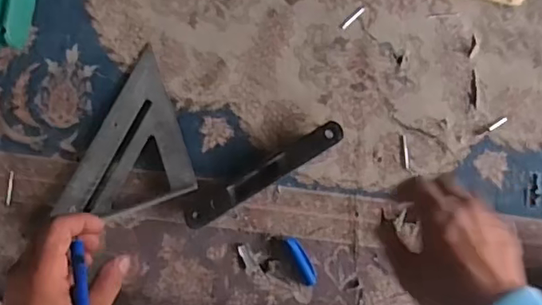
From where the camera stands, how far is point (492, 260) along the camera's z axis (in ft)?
1.368

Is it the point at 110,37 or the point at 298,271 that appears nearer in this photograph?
the point at 298,271

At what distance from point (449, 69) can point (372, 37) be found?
0.096 m

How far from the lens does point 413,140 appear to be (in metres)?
0.628

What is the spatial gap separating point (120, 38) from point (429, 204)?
1.331 ft

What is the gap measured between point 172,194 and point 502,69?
40.1 cm

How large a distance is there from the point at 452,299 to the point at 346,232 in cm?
19.4

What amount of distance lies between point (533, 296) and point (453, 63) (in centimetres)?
32.1

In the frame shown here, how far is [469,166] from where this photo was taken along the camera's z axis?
61.9cm

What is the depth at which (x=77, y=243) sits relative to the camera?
483 millimetres

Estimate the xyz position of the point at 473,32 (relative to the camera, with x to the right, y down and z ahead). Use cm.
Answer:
(23.7, -14.0, 66.1)

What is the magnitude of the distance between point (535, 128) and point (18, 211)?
0.580 m

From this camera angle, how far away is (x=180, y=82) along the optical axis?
644 millimetres

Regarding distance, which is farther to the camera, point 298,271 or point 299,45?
point 299,45

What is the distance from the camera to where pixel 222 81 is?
644 mm

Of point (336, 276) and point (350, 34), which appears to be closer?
point (336, 276)

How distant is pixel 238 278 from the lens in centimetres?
59.2

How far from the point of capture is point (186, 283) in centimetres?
59.1

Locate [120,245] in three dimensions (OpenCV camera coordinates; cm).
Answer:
(-16.3, 10.1, 60.0)

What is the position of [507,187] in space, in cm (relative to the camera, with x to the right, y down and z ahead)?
(25.8, 3.8, 61.3)

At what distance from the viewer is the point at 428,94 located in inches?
25.29
